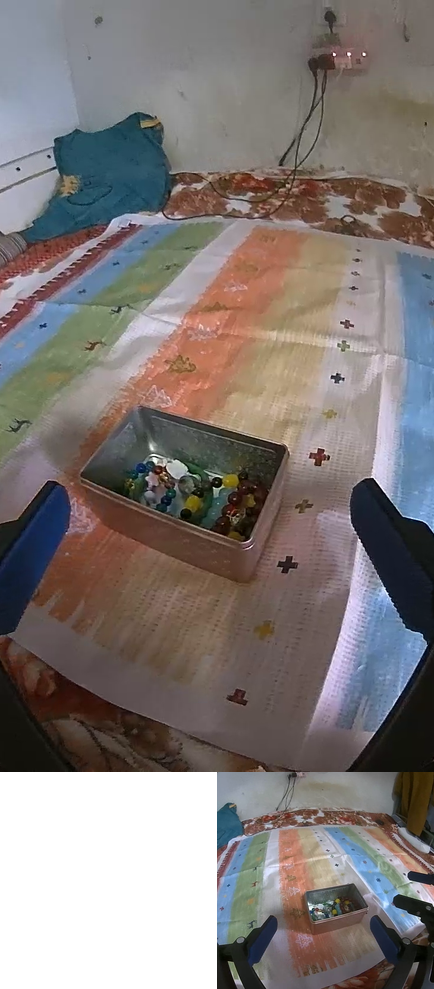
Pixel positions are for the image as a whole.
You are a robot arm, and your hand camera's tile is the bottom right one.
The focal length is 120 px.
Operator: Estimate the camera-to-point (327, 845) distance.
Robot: 58.6 cm, roughly.
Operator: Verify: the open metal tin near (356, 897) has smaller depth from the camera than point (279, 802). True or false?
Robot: true
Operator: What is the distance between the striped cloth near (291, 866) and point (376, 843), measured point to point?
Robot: Straight line: 56.1 cm.
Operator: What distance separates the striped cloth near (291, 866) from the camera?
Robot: That's 45.0 cm.
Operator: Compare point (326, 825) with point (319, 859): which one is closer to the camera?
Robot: Point (319, 859) is closer.
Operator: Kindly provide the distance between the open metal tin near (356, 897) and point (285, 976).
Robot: About 26.8 cm apart.
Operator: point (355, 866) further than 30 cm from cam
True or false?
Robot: true
